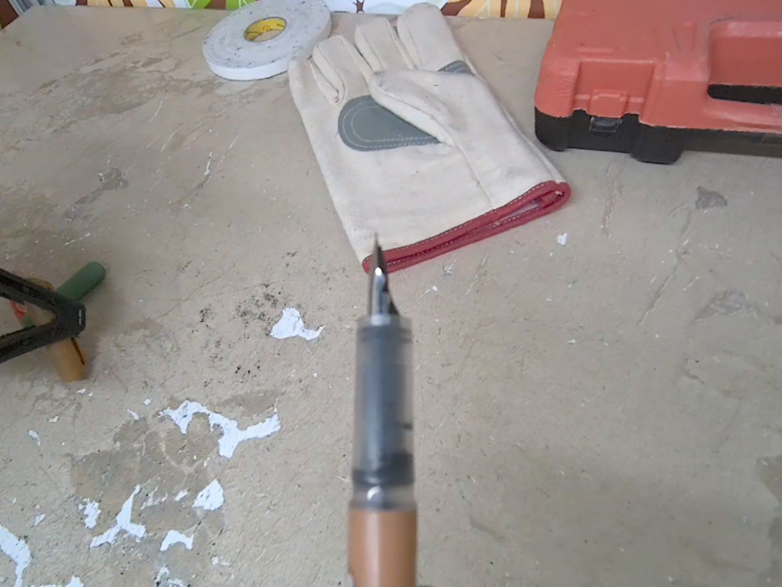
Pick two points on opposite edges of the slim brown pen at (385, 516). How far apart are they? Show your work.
Physical size ≈ 1.1 cm
Endpoints: (348, 516), (416, 516)
Size in pixels = 416 - 348 = 68 px
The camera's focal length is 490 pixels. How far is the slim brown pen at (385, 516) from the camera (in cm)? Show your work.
Distance from the camera = focal length * physical size / size in pixels = 490 * 1.1 / 68 = 7.9 cm
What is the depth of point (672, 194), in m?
0.284
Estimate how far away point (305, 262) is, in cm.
30.7
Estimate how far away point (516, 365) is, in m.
0.246
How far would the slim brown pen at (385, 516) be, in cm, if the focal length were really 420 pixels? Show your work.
Distance from the camera = focal length * physical size / size in pixels = 420 * 1.1 / 68 = 6.8 cm
